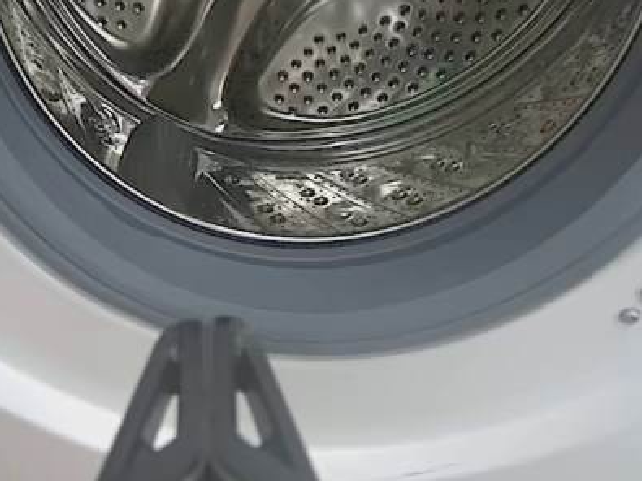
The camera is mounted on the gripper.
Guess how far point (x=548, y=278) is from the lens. 38 centimetres
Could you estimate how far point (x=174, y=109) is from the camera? 75 centimetres
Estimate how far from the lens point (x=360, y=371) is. 42 centimetres
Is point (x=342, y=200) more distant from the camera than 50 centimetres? Yep
